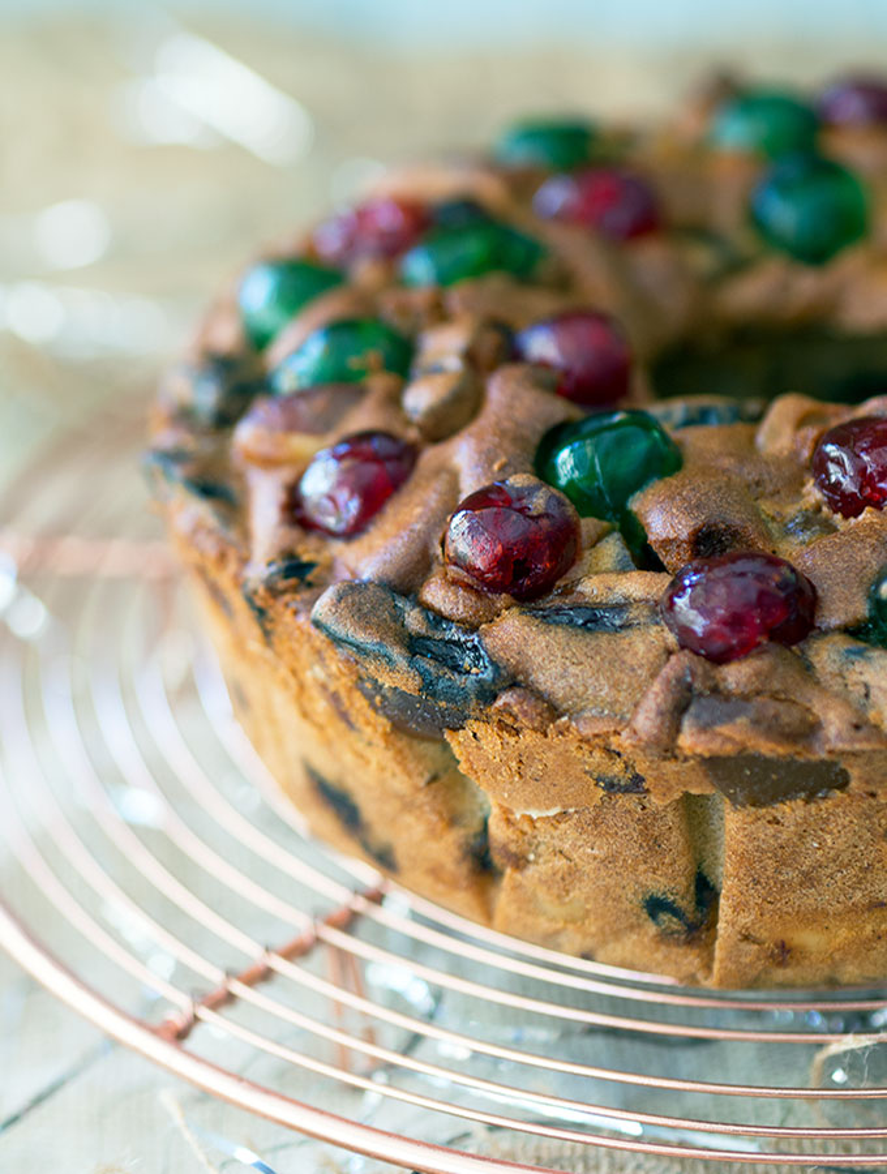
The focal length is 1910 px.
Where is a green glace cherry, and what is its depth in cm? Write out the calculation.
Position in the image: (607, 463)
Edges: (536, 470), (680, 454)
Size in the image = √((680 - 536)² + (470 - 454)²) = 145 px
Actual size ≈ 2.0 cm
Depth = focal length × actual size / size in the image = 1910 × 2.0 / 145 = 26.3 cm
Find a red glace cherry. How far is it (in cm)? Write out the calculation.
Position in the image: (738, 604)
Edges: (661, 611), (815, 598)
Size in the image = √((815 - 661)² + (611 - 598)²) = 155 px
Actual size ≈ 2.0 cm
Depth = focal length × actual size / size in the image = 1910 × 2.0 / 155 = 24.6 cm
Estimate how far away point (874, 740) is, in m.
0.238
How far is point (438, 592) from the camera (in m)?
0.261
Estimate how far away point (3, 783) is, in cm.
35.5
